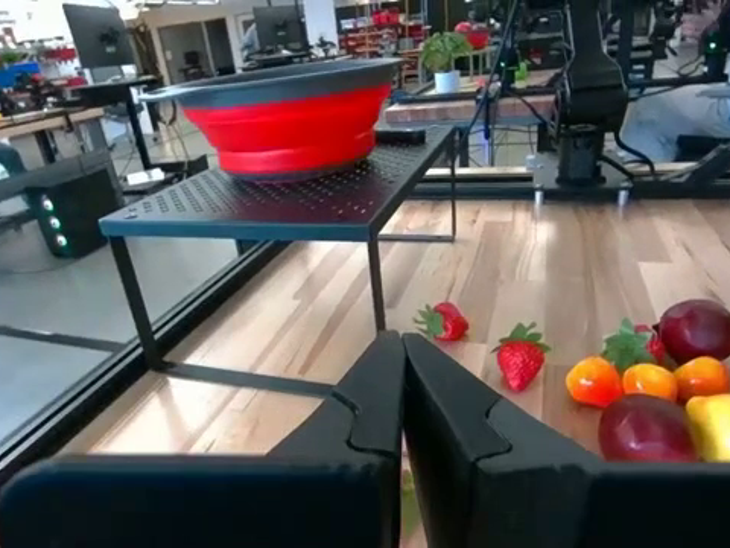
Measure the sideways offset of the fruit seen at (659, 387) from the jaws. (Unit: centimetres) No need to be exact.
The side offset from the fingertips to the fruit seen at (659, 387) works out to 18 cm right.
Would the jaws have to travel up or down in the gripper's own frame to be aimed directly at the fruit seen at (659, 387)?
For pointing at the fruit seen at (659, 387), the required vertical shift in the gripper's frame is down.
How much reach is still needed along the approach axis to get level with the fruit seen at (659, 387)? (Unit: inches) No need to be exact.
The forward offset of the fruit seen at (659, 387) from the gripper's fingertips along the approach axis is 7 in.
